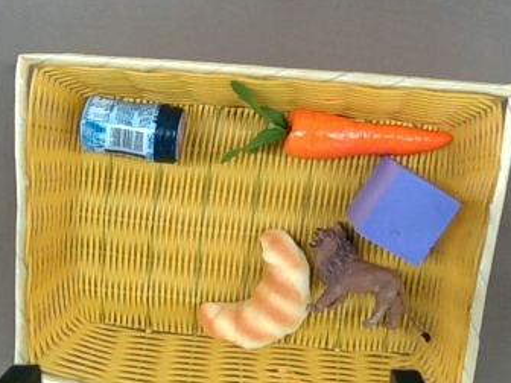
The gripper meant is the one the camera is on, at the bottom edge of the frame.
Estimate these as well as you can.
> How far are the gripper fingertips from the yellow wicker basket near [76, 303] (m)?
~0.419 m
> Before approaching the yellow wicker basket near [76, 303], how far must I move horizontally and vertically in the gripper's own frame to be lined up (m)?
left 0.157 m / down 0.110 m
